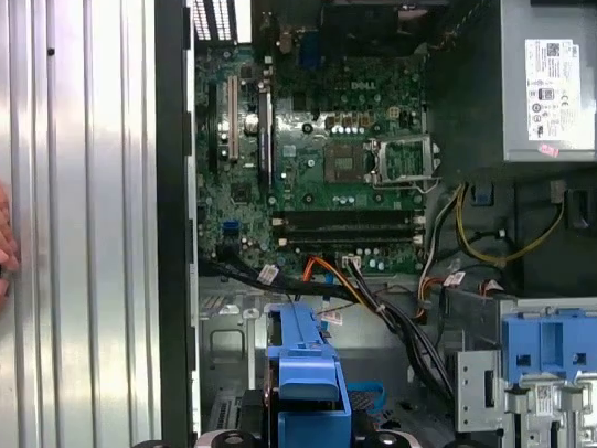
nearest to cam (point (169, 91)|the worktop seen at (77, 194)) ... point (169, 91)
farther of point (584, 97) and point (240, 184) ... point (240, 184)
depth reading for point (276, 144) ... 0.464 m
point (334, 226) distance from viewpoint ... 0.464 m
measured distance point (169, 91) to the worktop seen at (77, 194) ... 0.229 m
